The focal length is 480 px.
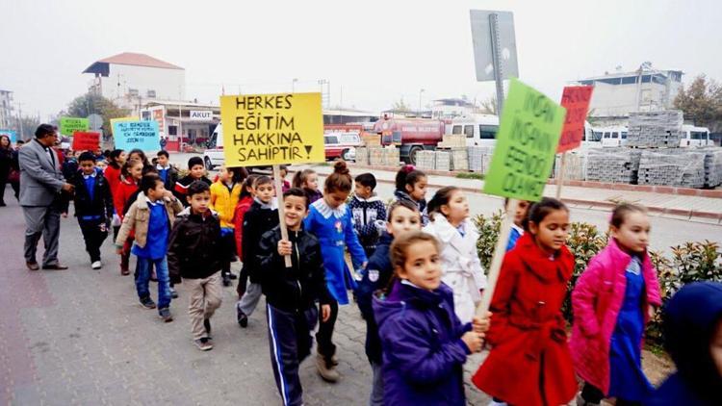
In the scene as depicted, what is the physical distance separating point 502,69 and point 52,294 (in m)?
6.11

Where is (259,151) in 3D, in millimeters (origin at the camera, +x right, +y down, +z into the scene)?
(-753, -382, 3578)

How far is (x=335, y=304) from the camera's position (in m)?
3.93

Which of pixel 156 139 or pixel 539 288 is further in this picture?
pixel 156 139

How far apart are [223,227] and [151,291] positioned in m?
1.29

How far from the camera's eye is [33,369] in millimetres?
4113

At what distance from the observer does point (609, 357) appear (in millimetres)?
3021

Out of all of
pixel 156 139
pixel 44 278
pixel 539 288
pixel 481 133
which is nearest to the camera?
pixel 539 288

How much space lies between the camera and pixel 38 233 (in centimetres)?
712

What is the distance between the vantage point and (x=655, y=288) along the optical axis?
3.09 m

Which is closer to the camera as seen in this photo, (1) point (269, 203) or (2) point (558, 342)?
(2) point (558, 342)

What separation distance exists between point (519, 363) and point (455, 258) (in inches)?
33.9

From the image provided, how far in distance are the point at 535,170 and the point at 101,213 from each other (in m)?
6.91

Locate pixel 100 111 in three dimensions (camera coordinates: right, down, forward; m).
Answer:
(-32.22, -11.37, 59.69)

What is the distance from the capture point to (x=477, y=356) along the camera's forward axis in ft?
14.6

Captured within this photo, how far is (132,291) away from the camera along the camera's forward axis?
20.7 feet

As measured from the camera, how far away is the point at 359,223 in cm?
487

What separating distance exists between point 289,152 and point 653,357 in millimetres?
3568

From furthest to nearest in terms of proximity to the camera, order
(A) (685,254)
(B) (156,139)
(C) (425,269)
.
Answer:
(B) (156,139) → (A) (685,254) → (C) (425,269)

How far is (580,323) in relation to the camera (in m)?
3.09

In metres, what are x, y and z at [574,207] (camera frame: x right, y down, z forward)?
(6.05, 0.12, 13.70)

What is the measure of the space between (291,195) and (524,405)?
2.05 m

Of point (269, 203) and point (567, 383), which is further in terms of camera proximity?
point (269, 203)
